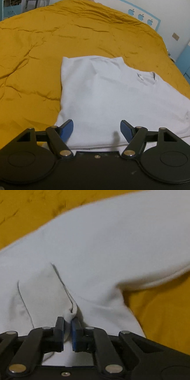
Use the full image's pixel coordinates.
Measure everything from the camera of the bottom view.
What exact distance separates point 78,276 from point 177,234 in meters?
0.107

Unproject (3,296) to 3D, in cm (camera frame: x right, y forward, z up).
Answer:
(-11.2, 17.8, -1.5)

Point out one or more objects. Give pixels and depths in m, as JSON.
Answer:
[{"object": "mustard quilt", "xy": [21, 196], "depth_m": 0.438}]

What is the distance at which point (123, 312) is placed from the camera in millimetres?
133

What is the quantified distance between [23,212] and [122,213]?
27.5cm

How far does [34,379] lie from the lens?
0.159 feet

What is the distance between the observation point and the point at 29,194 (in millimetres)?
407

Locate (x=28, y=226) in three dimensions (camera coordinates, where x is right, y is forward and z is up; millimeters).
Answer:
(-129, 290, 117)

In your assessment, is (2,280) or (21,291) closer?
(21,291)

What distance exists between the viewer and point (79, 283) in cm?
15.3

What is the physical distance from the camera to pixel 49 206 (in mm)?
299

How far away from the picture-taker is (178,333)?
11.0 centimetres

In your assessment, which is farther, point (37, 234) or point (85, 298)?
point (37, 234)

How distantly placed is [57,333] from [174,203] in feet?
0.614

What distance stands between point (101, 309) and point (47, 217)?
224 millimetres

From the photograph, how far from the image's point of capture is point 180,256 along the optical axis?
0.407 ft

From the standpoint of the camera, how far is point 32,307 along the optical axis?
155mm

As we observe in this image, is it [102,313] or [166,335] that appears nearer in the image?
[166,335]
